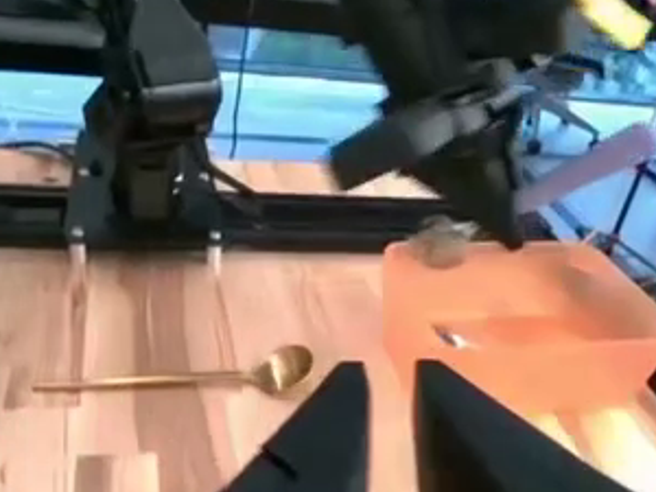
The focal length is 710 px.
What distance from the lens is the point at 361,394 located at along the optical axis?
0.090 m

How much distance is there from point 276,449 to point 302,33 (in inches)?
35.09

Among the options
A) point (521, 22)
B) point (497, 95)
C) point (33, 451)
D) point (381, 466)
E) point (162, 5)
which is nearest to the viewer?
point (521, 22)

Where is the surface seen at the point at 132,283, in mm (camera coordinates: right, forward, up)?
(-150, 543, -29)

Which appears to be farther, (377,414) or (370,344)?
(370,344)

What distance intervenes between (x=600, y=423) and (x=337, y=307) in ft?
0.684

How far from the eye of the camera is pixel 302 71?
346.8 cm

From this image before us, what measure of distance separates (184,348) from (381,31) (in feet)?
0.838

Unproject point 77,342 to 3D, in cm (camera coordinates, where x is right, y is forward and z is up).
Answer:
(-16.9, 47.6, -6.5)

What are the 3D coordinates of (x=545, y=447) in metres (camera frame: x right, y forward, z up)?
(0.023, 0.074, -0.021)

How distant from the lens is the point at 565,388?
46.8cm

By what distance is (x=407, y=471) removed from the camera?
42.2cm

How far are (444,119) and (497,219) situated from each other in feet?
0.241

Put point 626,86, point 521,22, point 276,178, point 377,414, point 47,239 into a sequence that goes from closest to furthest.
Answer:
point 521,22, point 377,414, point 47,239, point 276,178, point 626,86

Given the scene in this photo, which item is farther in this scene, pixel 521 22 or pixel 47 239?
pixel 47 239

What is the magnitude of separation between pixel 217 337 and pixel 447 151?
0.231 m

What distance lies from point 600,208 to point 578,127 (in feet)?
2.705

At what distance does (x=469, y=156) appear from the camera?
0.362 meters

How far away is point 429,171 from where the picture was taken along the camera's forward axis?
37.6 centimetres

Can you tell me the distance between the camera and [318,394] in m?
0.090

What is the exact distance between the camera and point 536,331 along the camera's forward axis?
570 millimetres

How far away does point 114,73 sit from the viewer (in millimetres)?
510

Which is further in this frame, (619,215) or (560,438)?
(619,215)
